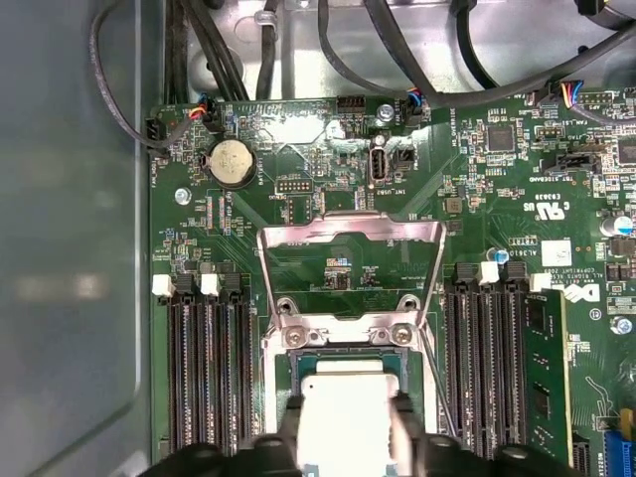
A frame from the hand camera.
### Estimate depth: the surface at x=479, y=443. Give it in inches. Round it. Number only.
7

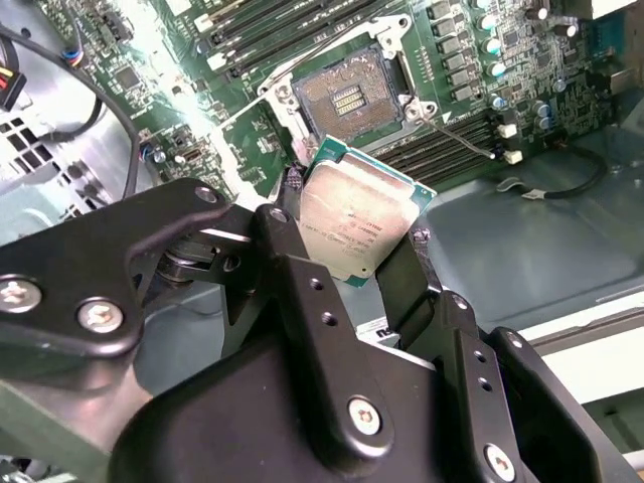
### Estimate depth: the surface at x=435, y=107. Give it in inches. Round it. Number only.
10

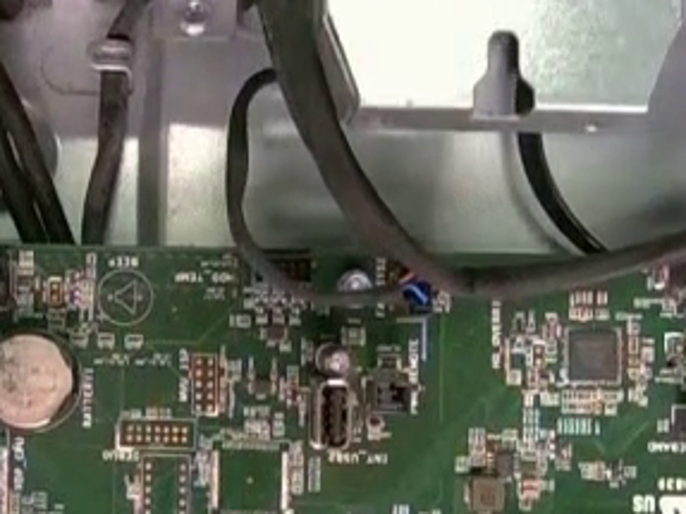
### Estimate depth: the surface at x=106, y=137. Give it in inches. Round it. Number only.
9

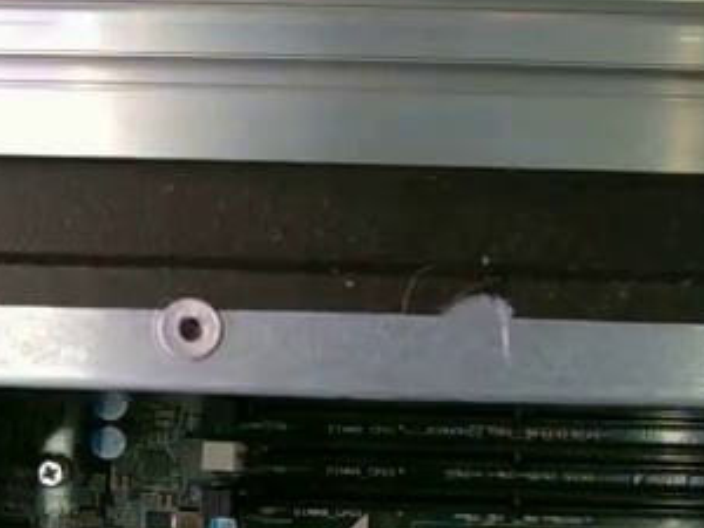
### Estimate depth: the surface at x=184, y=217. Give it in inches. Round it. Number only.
3

